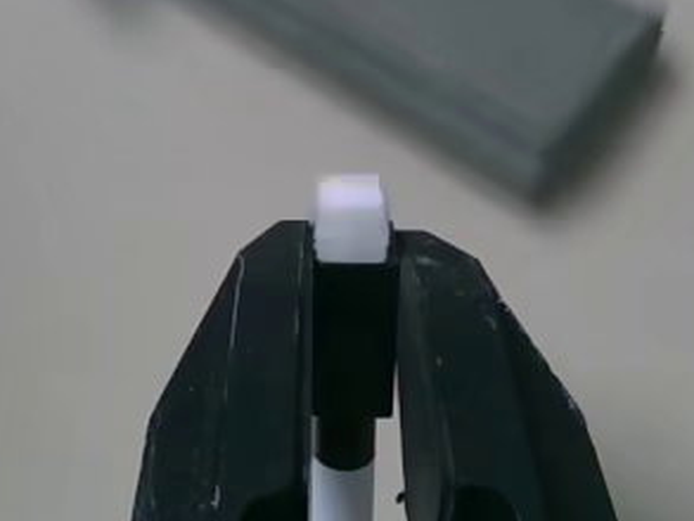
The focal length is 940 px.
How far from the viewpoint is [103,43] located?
0.884 ft

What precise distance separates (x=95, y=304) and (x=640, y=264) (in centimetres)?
13.5

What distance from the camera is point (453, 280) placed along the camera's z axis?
0.358 feet

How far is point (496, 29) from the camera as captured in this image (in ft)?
0.751

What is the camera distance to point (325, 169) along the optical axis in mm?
248

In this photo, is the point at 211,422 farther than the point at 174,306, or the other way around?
the point at 174,306

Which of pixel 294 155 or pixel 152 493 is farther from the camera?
pixel 294 155

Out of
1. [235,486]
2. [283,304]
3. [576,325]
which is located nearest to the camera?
[235,486]

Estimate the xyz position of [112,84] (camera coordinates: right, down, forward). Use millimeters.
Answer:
(-68, -51, 264)

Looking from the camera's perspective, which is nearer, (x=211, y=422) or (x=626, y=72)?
(x=211, y=422)

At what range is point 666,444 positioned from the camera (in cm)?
21.7

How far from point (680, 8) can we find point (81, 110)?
16.8 centimetres

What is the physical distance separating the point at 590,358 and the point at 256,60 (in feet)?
0.392

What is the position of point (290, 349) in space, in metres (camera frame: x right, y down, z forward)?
(-0.006, 0.009, 0.098)

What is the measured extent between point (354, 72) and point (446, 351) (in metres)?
0.167

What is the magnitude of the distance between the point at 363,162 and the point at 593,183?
5.8 cm

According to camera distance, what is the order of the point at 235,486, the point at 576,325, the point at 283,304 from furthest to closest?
the point at 576,325, the point at 283,304, the point at 235,486

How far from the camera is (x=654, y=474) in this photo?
0.706 feet

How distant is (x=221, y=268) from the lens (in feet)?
0.789

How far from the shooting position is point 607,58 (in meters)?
0.222

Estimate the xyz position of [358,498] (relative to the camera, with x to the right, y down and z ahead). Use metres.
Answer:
(0.001, 0.032, 0.133)

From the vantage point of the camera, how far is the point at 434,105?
0.248 m

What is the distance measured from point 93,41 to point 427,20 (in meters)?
0.102
